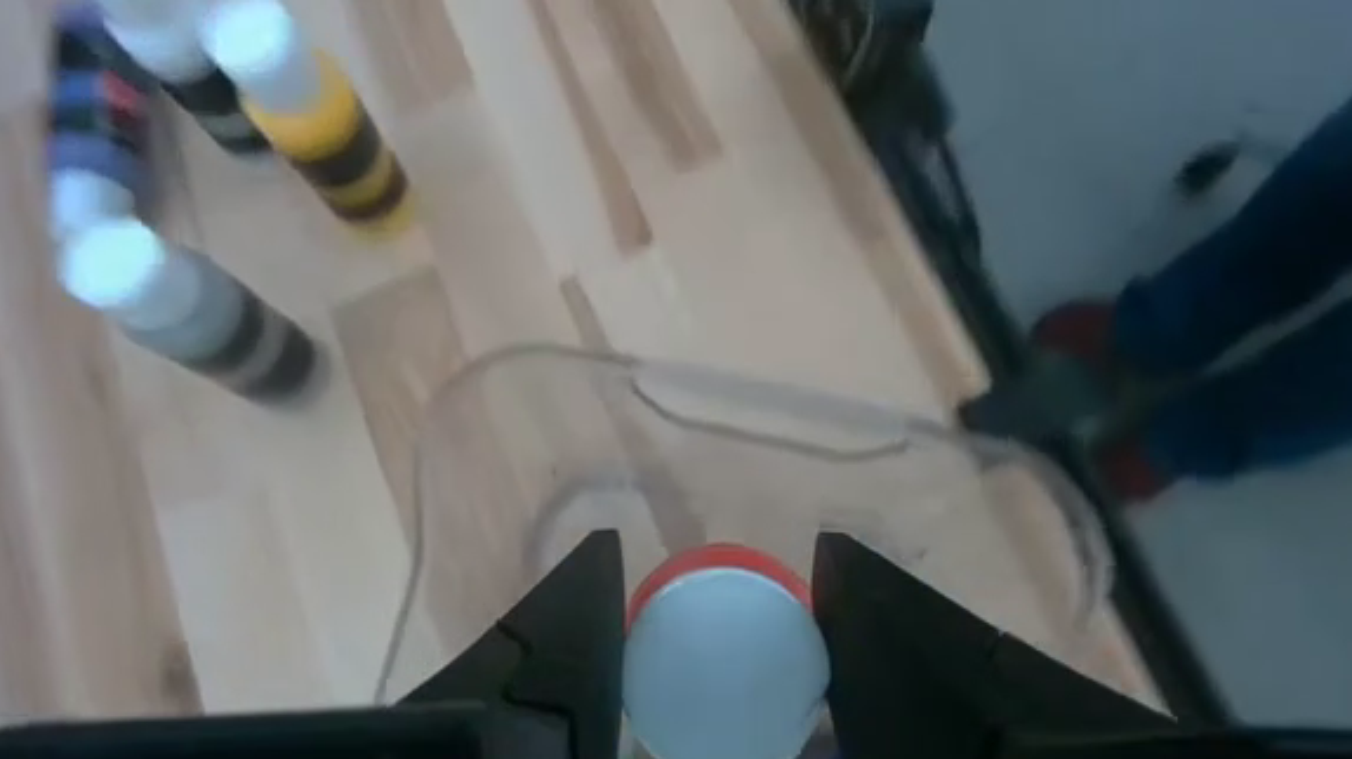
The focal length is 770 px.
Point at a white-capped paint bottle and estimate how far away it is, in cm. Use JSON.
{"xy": [184, 309], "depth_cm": 22.2}
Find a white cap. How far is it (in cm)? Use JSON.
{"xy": [128, 272], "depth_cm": 20.6}
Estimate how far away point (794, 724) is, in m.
0.096
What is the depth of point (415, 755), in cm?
3.4
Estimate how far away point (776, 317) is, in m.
0.305
